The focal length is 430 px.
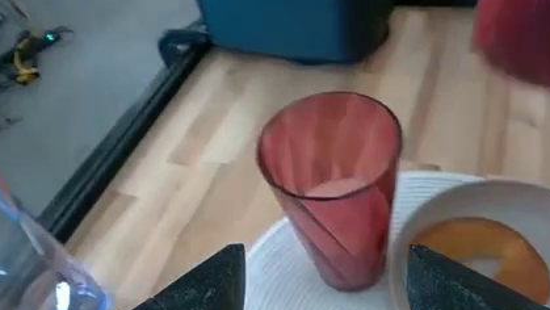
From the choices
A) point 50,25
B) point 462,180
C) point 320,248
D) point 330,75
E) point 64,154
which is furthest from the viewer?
point 50,25

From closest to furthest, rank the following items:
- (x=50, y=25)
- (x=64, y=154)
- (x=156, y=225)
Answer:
(x=156, y=225) → (x=64, y=154) → (x=50, y=25)

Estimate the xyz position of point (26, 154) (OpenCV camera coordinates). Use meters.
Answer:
(-1.225, 0.000, 2.130)

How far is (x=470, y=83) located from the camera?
491mm

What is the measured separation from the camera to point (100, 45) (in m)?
2.71

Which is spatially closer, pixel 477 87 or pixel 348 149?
pixel 348 149

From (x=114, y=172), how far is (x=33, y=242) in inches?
8.42

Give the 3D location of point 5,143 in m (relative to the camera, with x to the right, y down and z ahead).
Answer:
(-1.390, -0.054, 2.231)

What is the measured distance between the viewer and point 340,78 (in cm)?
55.1

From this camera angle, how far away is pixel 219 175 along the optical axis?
1.595 ft

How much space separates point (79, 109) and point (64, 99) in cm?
17.4

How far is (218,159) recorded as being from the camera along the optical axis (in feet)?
1.65

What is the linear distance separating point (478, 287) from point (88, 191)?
49.1 cm

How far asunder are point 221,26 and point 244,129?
164mm

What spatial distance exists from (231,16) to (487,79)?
0.33m

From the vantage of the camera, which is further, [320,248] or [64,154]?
[64,154]

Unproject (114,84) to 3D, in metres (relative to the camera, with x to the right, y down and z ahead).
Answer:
(-0.873, -0.379, 2.379)

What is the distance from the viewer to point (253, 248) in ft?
1.33

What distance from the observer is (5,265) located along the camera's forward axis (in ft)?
0.96

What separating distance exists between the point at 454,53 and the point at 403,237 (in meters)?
0.28

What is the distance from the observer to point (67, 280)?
350 millimetres

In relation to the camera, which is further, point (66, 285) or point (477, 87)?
point (477, 87)

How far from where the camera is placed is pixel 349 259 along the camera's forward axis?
0.30m
